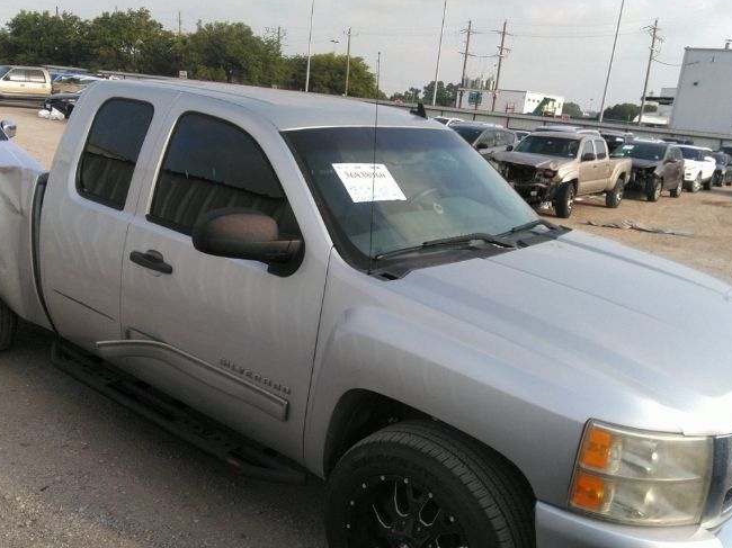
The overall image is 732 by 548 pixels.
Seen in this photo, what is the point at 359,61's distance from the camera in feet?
238

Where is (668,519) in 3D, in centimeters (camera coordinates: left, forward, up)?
(-87, 192, -71)

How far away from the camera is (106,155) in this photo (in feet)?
11.5

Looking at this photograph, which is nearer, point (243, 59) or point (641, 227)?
point (641, 227)

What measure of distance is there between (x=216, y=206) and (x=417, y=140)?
1.06m

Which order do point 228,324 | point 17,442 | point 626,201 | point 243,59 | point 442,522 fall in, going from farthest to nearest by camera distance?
point 243,59
point 626,201
point 17,442
point 228,324
point 442,522

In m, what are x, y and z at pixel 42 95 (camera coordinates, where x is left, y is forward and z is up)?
(15.40, 32.77, 8.51)

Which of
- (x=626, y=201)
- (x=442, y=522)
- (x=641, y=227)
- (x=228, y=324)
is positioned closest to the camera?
(x=442, y=522)

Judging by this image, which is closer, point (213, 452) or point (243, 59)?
point (213, 452)

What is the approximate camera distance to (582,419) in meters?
1.90

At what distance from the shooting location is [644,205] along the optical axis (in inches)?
750

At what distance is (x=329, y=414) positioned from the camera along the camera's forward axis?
250 cm

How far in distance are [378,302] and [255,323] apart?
1.94ft

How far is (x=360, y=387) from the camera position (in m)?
2.35

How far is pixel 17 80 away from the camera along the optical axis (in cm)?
3220

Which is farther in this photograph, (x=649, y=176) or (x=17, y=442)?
(x=649, y=176)

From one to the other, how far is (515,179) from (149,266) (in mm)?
12704

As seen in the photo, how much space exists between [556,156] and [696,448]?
1414 cm

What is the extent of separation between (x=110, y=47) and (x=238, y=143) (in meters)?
70.4

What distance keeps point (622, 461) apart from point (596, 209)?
16305 mm

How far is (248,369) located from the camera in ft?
9.04

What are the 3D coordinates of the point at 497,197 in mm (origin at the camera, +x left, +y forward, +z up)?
(-673, 3478, 392)

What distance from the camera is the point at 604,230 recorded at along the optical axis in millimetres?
13587
